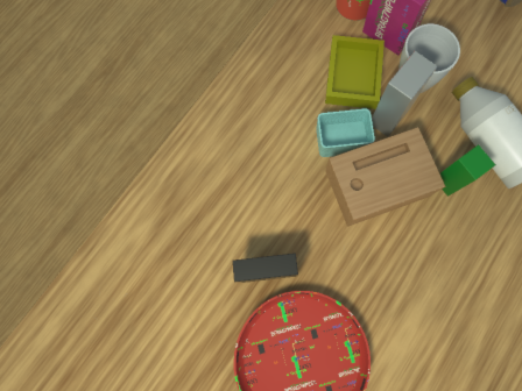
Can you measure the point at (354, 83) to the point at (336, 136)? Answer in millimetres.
78 mm

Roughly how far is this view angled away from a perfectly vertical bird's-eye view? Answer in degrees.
13 deg

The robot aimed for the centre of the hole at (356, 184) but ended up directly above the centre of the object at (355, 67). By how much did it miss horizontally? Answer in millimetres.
163 mm

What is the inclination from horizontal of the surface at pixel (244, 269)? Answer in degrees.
0 deg

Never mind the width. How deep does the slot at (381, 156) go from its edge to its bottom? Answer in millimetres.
11 mm

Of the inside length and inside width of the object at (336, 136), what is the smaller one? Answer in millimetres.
41 mm

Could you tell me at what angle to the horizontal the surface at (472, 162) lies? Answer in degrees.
1 deg

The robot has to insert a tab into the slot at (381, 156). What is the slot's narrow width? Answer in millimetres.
11 mm

